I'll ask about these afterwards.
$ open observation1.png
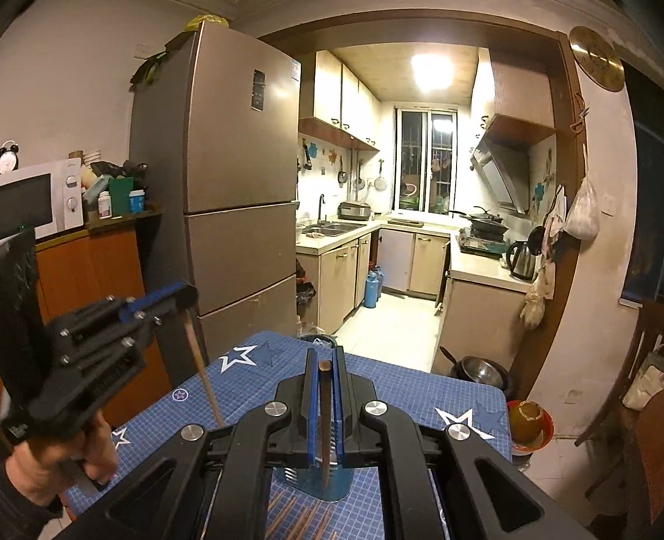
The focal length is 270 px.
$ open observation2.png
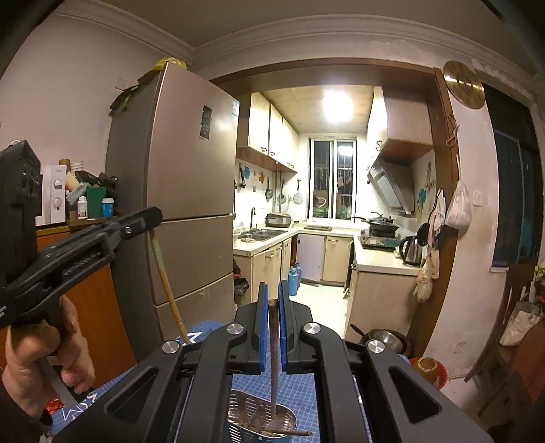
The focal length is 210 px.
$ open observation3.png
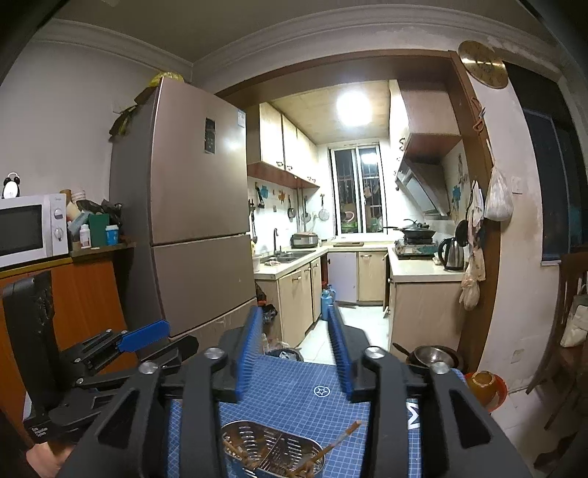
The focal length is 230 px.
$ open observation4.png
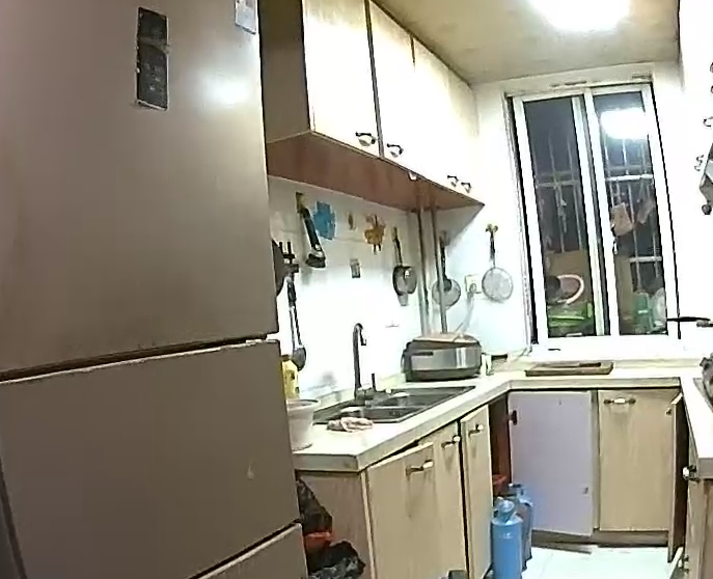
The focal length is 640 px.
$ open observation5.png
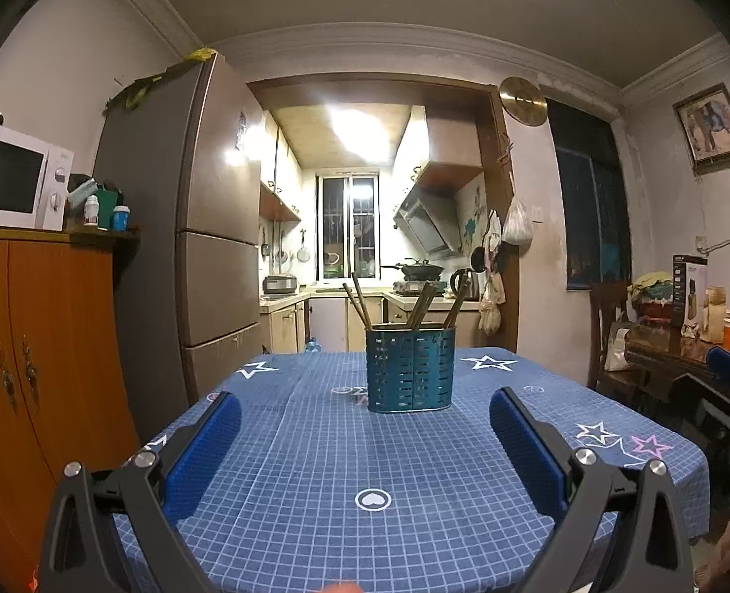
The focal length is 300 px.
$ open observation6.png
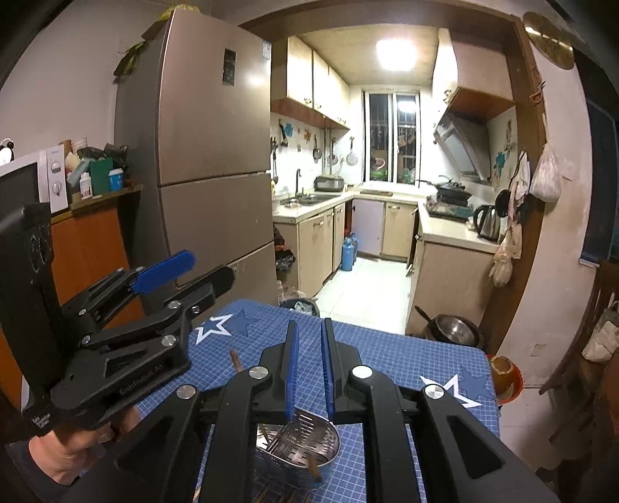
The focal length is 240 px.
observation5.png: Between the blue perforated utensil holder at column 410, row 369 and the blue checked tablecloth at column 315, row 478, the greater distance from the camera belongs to the blue perforated utensil holder.
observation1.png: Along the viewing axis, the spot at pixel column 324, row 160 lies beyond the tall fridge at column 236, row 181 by 69.7 in.
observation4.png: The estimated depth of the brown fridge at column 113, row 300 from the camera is 32.6 in.
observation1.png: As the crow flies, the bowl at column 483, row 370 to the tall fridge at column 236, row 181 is 60.3 in.
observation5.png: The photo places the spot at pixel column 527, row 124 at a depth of 55.8 in.
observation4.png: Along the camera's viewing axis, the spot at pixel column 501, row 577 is 91.5 in out.
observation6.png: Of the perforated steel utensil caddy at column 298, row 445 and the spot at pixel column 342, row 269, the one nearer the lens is the perforated steel utensil caddy at column 298, row 445.
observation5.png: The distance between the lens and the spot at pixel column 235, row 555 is 6.4 in.
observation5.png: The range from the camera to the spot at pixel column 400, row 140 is 106.8 in.
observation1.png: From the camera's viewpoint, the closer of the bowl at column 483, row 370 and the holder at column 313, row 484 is the holder.
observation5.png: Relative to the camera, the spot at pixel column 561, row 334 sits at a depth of 58.5 in.
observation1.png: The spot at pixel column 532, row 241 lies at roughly 40.2 in from the camera.
